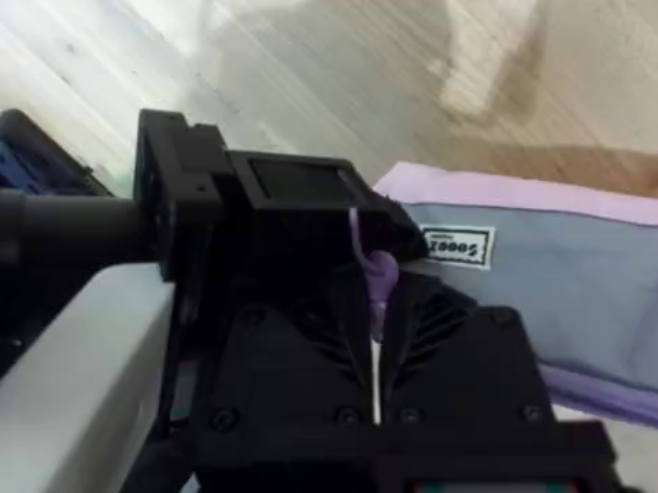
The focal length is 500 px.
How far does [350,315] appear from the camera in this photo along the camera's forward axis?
6.13 inches

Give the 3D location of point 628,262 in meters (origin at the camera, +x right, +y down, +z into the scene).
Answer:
(0.125, 0.007, 0.199)

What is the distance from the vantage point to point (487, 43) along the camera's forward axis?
229 millimetres

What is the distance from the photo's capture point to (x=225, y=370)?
0.13 metres

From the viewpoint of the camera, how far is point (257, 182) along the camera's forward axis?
0.16m

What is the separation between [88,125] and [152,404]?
299mm

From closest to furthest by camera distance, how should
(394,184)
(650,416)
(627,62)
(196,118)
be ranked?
1. (650,416)
2. (627,62)
3. (394,184)
4. (196,118)

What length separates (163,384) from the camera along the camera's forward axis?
164 mm

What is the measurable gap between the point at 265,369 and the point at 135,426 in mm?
42

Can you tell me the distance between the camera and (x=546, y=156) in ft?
0.80

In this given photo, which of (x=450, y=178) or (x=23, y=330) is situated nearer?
(x=23, y=330)

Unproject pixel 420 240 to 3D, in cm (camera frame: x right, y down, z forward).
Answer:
(4.1, -0.3, 22.1)

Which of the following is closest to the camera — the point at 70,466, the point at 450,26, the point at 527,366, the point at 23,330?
the point at 70,466

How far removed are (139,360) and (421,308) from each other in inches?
3.17

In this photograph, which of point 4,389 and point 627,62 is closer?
point 4,389

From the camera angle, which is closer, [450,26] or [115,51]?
[450,26]

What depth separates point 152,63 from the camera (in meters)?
0.33

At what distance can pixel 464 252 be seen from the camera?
0.734 feet

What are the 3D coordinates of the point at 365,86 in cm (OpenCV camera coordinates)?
(2.0, -8.7, 27.0)

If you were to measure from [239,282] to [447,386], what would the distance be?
0.07m

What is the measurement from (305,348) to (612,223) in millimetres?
151

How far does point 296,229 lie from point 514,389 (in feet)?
0.26

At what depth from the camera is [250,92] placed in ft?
1.01
